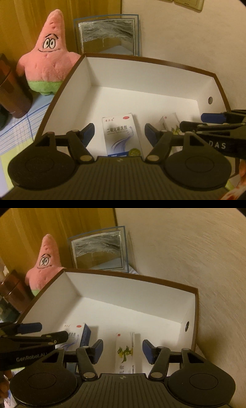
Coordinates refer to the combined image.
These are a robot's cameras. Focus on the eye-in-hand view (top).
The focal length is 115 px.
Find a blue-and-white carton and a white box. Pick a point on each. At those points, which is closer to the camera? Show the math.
Blue-and-white carton: at (122, 135), depth ≈ 21.0 cm
White box: at (153, 73), depth ≈ 26.4 cm
Depths: 21.0 < 26.4
Closer: blue-and-white carton
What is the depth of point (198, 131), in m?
0.118
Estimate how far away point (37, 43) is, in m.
0.233
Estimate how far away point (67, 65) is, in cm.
26.9
